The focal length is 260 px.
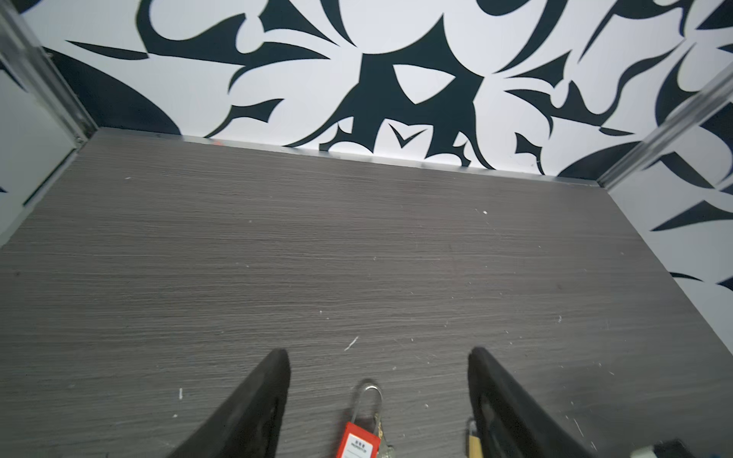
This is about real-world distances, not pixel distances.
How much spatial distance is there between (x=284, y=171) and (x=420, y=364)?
14.87 inches

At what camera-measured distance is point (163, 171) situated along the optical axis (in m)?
0.426

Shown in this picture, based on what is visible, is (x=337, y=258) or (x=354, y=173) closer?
(x=337, y=258)

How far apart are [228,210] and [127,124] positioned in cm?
28.8

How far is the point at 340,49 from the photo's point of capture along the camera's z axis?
424 millimetres

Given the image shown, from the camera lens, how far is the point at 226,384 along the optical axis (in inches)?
11.22

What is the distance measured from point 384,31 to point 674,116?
26.87 inches

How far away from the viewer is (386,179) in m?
0.525

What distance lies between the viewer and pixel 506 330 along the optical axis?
1.280ft

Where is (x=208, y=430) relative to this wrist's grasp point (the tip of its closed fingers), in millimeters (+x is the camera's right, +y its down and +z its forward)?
(-38, -5, -35)

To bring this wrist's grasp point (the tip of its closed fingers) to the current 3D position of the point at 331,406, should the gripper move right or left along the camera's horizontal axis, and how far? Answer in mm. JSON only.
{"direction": "left", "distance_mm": 51}

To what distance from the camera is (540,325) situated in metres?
0.407

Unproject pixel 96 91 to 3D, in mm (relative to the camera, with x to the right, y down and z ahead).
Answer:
(-476, -202, 435)

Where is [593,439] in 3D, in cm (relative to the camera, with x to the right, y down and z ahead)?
(27.7, 26.5, 32.8)

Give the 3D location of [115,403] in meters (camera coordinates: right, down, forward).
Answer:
(-0.264, 0.175, 0.259)

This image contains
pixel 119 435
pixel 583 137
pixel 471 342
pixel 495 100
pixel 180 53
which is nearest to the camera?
pixel 119 435

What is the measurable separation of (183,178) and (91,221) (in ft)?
0.400

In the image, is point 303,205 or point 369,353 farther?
point 303,205

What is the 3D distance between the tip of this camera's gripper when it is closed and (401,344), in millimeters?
278

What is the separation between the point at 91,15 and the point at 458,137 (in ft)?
2.078

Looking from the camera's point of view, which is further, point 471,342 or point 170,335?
point 471,342

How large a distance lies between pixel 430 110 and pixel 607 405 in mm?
524

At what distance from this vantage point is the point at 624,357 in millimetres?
405

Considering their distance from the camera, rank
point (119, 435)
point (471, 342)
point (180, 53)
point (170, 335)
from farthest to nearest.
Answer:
point (180, 53), point (471, 342), point (170, 335), point (119, 435)

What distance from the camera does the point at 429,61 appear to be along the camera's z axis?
1.481 ft

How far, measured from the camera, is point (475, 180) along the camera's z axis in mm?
583

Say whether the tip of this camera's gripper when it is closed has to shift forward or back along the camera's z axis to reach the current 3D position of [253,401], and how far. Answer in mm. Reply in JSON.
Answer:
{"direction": "back", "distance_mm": 24}
